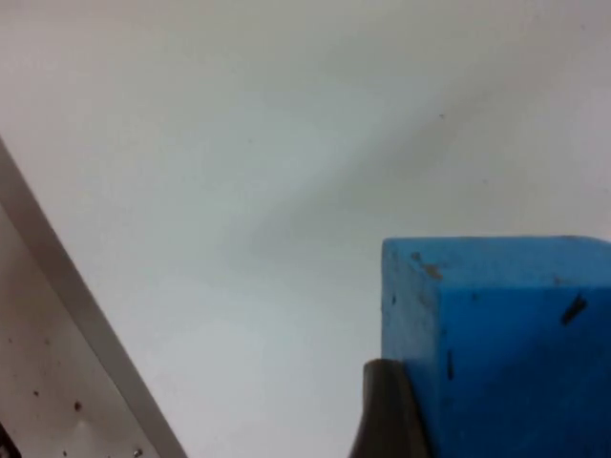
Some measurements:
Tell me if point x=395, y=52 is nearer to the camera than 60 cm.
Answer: Yes
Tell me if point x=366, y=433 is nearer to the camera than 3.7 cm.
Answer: No
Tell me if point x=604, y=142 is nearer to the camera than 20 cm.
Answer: No
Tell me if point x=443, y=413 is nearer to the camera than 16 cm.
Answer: Yes
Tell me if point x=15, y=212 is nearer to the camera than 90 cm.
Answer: Yes
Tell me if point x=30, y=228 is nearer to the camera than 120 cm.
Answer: Yes
